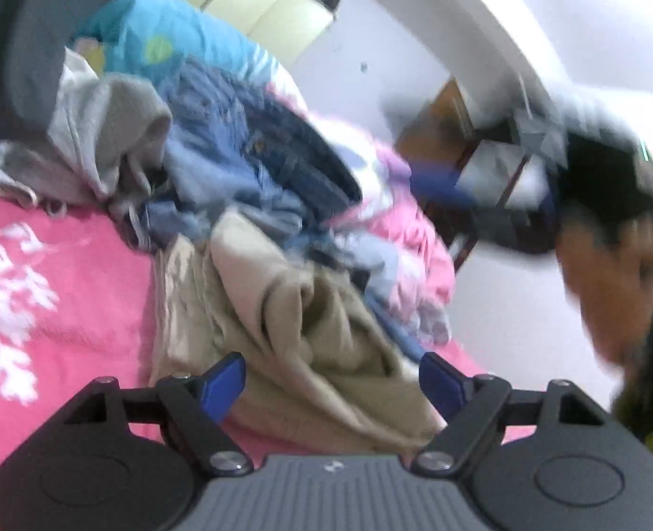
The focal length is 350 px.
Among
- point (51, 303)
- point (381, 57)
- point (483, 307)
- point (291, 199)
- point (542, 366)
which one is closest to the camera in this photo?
point (51, 303)

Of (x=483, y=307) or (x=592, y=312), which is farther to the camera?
(x=483, y=307)

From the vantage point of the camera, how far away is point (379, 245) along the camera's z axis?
0.72m

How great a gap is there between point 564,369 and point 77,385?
74.50 inches

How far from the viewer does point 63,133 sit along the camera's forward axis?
0.22 meters

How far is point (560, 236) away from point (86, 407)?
0.24 meters

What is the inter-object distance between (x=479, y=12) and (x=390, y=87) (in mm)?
1003

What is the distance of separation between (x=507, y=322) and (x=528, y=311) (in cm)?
14.9

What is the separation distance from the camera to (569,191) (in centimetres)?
17.2

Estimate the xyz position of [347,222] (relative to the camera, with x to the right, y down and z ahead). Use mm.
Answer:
(41, -85, 697)

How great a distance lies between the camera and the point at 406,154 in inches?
100.98

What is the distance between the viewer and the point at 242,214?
390 mm

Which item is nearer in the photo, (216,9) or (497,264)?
(216,9)

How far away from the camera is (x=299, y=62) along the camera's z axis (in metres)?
2.34

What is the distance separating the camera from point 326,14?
1.90 metres

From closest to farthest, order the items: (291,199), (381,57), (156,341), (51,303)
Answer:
(51,303) < (156,341) < (291,199) < (381,57)

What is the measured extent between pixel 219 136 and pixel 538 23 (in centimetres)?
284.6

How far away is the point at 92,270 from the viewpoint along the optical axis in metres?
0.23

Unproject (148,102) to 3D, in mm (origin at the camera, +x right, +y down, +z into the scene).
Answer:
(-164, -151, 270)

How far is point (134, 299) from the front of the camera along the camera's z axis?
0.24 metres

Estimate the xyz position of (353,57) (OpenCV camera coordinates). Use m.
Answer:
(0.207, -1.647, 2.442)

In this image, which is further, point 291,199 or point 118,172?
point 291,199

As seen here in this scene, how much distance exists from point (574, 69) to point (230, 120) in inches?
115.49
